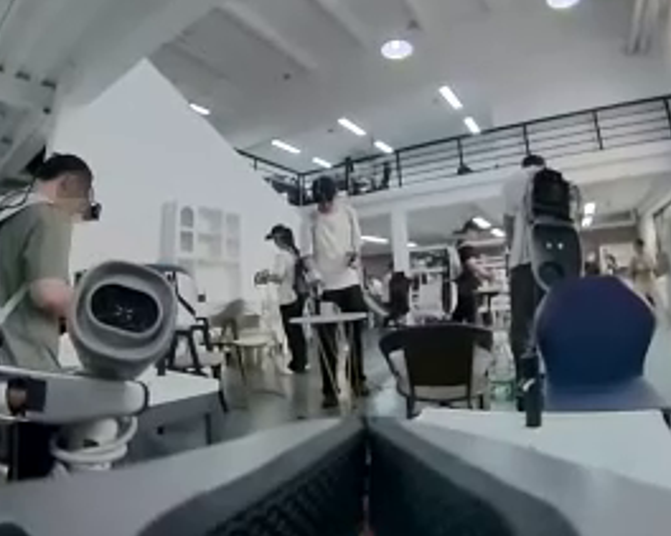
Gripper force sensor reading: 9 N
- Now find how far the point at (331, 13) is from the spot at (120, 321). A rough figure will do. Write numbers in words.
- seven hundred sixty-two centimetres
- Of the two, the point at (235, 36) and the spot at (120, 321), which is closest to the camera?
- the spot at (120, 321)
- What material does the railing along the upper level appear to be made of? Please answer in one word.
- Metal
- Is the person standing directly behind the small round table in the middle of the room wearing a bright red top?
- No, that person is wearing a light-coloured top.
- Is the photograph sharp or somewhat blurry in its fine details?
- The photograph is somewhat blurry, with fine details appearing soft.
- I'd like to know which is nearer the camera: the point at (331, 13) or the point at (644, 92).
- the point at (644, 92)
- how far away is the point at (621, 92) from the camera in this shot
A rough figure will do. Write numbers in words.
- five hundred twelve centimetres
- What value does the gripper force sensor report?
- The gripper force sensor reports 9 N.
